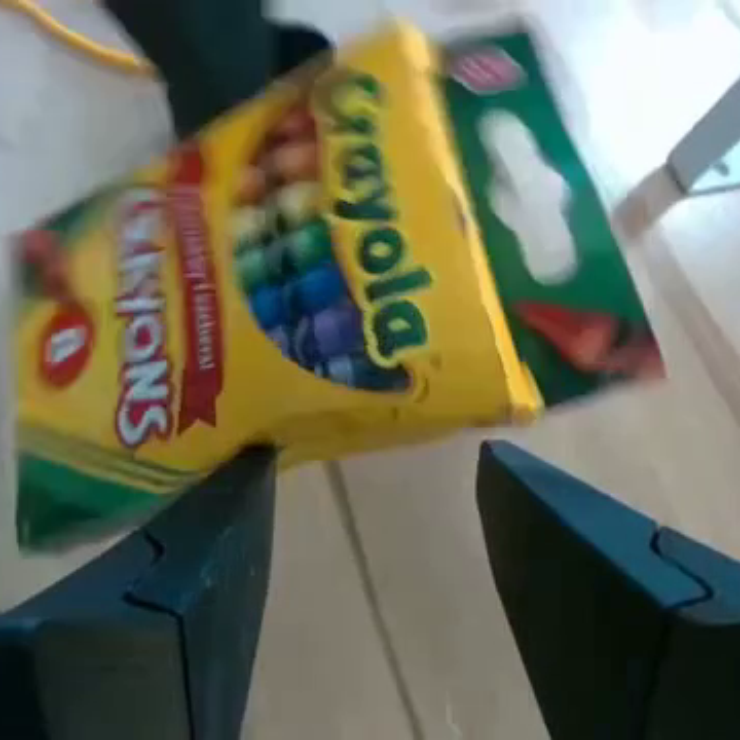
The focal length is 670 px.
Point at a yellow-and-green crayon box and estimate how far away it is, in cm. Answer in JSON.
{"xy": [274, 294], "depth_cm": 10.2}
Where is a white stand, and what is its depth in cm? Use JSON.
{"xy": [716, 163], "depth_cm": 21.0}
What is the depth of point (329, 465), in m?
0.164
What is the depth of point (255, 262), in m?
0.104
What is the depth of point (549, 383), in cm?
9.6
